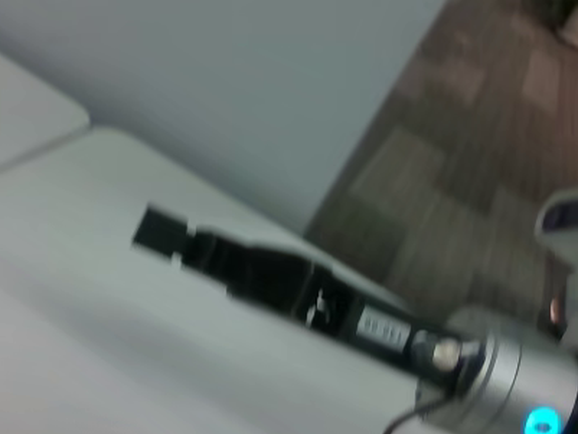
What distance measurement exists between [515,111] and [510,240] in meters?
1.472

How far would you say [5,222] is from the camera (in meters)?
0.559

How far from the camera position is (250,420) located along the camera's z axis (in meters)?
0.516

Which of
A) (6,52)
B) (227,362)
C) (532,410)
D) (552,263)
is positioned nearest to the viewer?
(532,410)

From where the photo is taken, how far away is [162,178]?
2.319 feet

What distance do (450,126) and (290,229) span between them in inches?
110.81

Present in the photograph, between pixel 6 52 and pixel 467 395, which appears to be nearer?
pixel 467 395

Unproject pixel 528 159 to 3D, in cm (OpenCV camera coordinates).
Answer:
(94.6, -23.0, 359.3)

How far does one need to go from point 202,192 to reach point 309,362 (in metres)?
0.195

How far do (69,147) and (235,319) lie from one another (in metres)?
0.203

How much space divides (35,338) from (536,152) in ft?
11.406

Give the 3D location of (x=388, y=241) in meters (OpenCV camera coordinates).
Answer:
(0.267, 0.066, 2.400)

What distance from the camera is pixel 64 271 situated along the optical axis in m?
0.547

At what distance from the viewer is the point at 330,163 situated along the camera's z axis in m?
0.740

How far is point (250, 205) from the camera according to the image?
2.529 feet

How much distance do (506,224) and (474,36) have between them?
96.43 inches

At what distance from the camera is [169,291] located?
22.98 inches

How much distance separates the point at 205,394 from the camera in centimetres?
51.5

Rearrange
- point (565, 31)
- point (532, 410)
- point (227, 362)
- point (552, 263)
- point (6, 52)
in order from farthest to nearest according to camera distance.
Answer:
point (565, 31) → point (552, 263) → point (6, 52) → point (227, 362) → point (532, 410)

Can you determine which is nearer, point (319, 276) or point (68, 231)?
point (319, 276)

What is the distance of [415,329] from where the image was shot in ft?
1.468

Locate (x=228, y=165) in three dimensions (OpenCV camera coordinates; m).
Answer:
(-0.053, -0.045, 0.762)

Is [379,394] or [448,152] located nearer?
[379,394]
